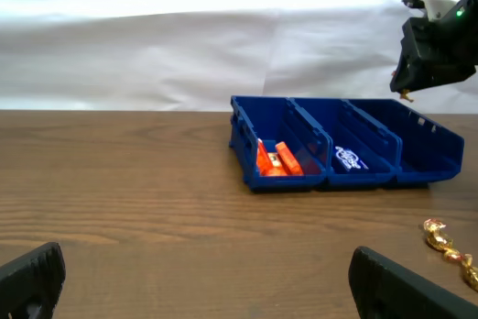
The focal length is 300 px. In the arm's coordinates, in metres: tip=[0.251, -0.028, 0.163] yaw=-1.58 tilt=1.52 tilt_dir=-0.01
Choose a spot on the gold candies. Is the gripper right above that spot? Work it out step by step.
Gold candies: at (459, 255)
Spot straight below the gripper: below the picture
Error right in the picture ≈ 0.280 m
Error up in the picture ≈ 0.176 m
Picture right, in the arm's axes = (cos(yaw), sin(yaw)) = (cos(-1.58), sin(-1.58)) = (-0.009, -1.000)
Picture up, in the arm's axes = (-sin(yaw), cos(yaw)) = (1.000, -0.009)
Move = error right × picture right + error up × picture up = 0.280 × (-0.009, -1.000) + 0.176 × (1.000, -0.009) = (0.173, -0.282) m
New position = tip + move = (0.251, -0.028) + (0.173, -0.282) = (0.424, -0.310) m
Distance to move = √(0.173² + (-0.282)²) = 0.331 m
Lined up (within 0.02 m)? 0.331 ≥ 0.02, so no
